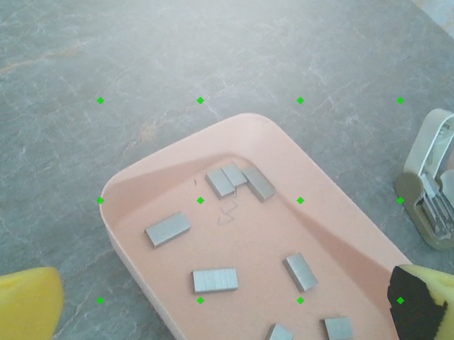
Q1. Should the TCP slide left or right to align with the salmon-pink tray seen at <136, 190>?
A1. left

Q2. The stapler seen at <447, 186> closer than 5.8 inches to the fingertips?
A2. No.

